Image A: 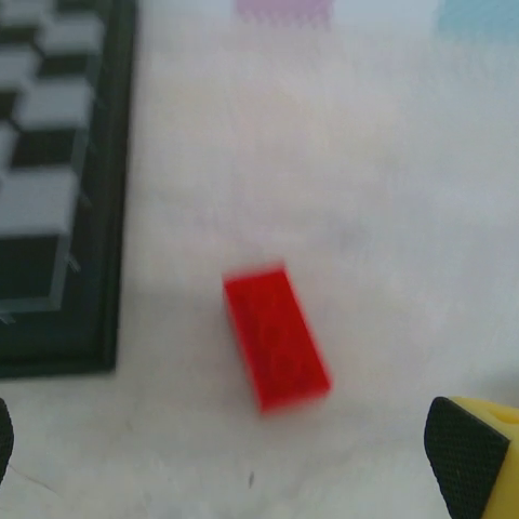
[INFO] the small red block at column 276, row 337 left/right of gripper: right
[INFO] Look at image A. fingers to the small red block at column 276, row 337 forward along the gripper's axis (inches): 3
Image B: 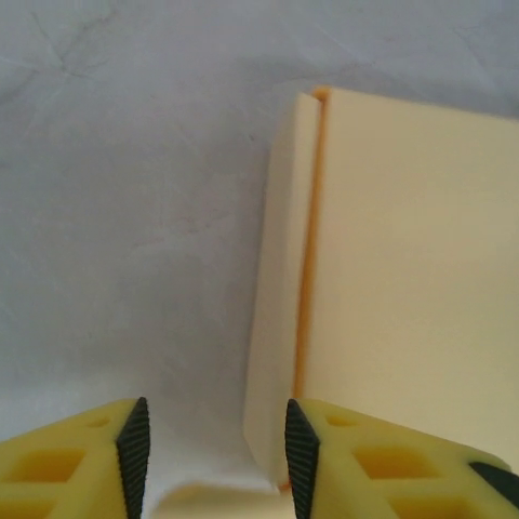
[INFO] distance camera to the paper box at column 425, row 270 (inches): 5
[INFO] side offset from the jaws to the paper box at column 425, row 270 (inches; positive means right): 2
